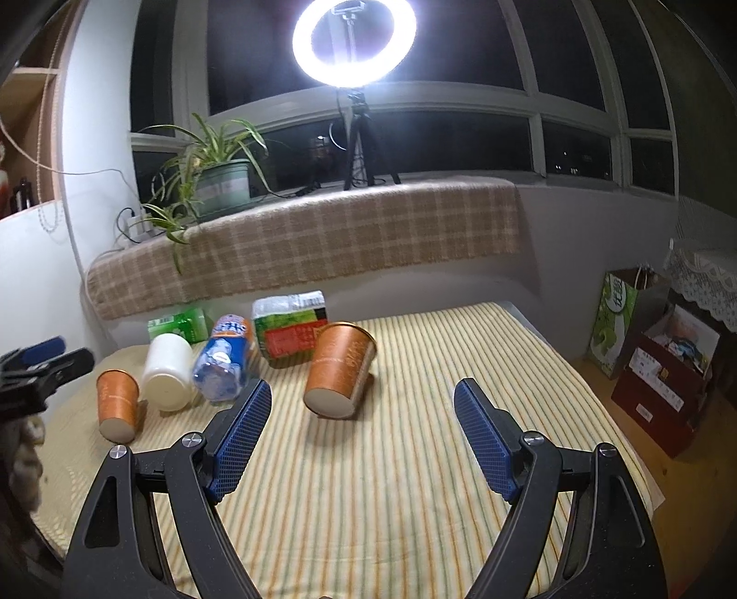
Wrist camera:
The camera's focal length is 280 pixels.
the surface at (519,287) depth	496 millimeters
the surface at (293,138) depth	1027 millimeters
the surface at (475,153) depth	1079 millimeters
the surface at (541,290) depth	504 millimeters
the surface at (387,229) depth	434 millimeters
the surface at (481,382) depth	285 millimeters
